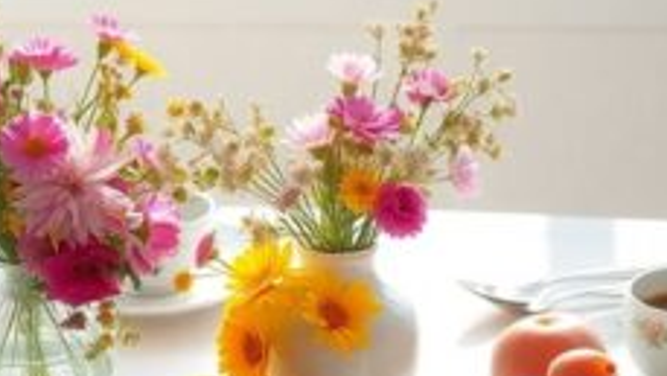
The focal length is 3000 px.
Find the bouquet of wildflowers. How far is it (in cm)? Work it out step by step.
Location: (356, 144)
Endpoints: (199, 185), (511, 100)
Span in the image = sqrt((511 - 199)^2 + (185 - 100)^2) = 323 px
Actual span: about 18.4 cm
Depth = focal length * actual span / span in the image = 3000 * 18.4 / 323 = 170.9 cm
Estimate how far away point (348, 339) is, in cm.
173.1
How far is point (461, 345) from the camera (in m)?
1.957
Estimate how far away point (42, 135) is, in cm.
163.6
